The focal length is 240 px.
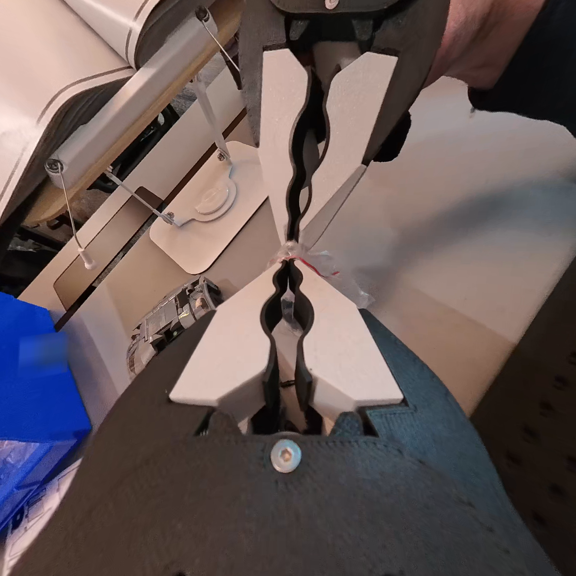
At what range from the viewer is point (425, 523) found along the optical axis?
4.1cm

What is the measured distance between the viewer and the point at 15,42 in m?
0.177

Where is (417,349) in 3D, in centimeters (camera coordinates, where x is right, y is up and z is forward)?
(12.0, -5.7, 22.5)

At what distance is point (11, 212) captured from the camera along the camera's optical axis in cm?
21.3

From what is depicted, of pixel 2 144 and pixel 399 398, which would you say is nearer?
pixel 399 398

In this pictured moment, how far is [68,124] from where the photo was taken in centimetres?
19.7

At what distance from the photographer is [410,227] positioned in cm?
26.9

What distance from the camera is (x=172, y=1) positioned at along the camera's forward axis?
193mm

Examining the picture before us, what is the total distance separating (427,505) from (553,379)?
8.33 inches

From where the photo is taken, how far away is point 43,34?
0.183 metres

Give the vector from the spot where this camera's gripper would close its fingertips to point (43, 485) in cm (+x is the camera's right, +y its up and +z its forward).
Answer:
(-30.3, -26.1, 14.9)

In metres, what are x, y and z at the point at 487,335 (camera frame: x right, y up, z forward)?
(0.174, -0.042, 0.211)

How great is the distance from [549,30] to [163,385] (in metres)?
0.266

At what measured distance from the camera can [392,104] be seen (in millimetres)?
105

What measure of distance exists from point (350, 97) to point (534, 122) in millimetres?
303

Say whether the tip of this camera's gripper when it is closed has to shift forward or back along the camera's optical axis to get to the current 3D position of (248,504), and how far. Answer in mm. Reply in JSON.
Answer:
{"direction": "back", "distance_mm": 109}

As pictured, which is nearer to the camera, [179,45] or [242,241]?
[179,45]

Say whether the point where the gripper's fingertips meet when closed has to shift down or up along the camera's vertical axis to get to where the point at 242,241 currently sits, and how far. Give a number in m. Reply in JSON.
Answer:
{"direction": "up", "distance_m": 0.050}

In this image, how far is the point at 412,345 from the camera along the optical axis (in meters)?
0.227

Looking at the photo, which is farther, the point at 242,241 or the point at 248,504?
the point at 242,241

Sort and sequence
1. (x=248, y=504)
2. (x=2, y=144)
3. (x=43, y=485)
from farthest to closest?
(x=43, y=485) → (x=2, y=144) → (x=248, y=504)

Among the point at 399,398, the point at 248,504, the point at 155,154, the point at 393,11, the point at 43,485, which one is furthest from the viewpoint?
the point at 155,154

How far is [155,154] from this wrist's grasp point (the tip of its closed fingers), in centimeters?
52.7

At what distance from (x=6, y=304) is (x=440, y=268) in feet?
1.954

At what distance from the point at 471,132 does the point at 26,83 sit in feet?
1.395

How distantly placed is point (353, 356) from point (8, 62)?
30.8cm

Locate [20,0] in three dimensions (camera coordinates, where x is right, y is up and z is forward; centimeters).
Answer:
(-19.9, 21.4, 18.0)
